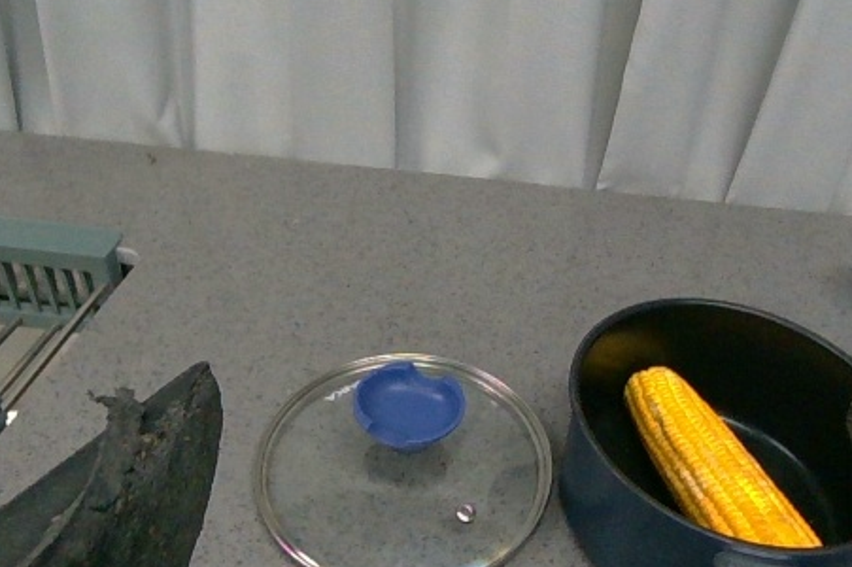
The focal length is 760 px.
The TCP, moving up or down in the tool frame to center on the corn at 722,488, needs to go 8.3 inches down.
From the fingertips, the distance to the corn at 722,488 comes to 11.8 inches.
